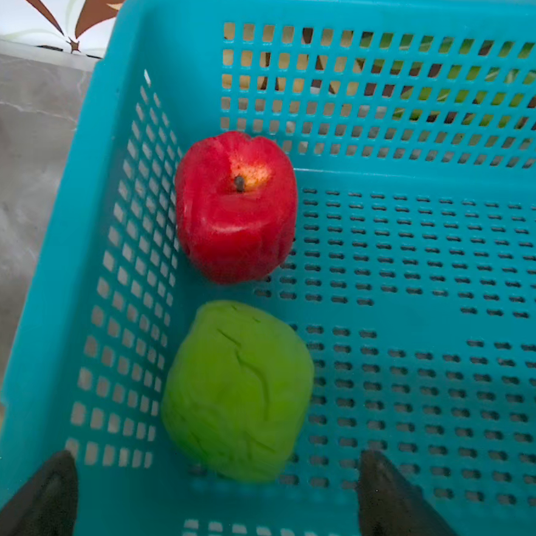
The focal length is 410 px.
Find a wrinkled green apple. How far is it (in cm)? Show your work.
Position in the image: (239, 384)
Opposite edges: (173, 364), (304, 418)
Span in the image = sqrt((304 - 173)^2 + (418 - 364)^2) = 142 px
Actual span ≈ 5.9 cm
Depth = focal length * actual span / span in the image = 410 * 5.9 / 142 = 17.0 cm
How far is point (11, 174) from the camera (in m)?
0.286
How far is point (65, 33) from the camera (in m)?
0.355
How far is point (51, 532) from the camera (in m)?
0.081
